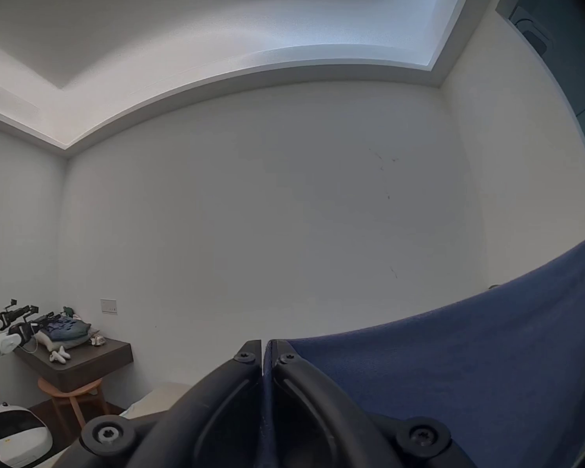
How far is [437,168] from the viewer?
112.6cm

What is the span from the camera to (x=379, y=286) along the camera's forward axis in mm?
1060

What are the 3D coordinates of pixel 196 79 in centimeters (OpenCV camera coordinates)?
(-60.3, -105.7, 117.7)

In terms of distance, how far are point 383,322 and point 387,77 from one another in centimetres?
151.1

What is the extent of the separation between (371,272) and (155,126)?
1659 mm

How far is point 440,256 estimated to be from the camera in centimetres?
105.9

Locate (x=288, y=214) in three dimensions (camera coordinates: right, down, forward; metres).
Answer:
(-0.019, -0.097, 1.131)

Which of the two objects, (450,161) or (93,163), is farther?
(93,163)

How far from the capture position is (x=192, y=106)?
1264mm

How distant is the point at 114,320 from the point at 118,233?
609mm

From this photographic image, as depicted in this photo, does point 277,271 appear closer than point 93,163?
Yes

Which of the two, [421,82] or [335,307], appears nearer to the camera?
[335,307]

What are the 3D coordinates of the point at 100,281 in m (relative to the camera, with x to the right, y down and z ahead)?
(-1.333, 0.319, 1.142)

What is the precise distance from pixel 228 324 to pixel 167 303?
0.389 meters

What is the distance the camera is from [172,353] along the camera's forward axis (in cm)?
106.0

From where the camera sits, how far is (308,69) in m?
1.138

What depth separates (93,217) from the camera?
120.5cm

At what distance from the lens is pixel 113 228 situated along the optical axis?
1182 mm

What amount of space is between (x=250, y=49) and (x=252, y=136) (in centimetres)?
71.1

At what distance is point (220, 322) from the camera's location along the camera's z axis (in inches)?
42.27

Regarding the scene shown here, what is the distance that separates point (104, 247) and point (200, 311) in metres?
0.877
